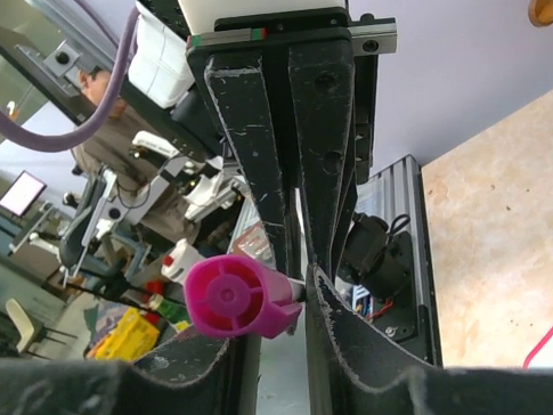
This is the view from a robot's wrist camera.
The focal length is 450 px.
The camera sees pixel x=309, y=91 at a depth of 16 centimetres.
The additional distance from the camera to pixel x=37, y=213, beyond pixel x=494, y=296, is 289 centimetres.
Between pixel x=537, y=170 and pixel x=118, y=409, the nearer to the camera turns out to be pixel x=118, y=409.
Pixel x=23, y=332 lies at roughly 408 centimetres from the camera.
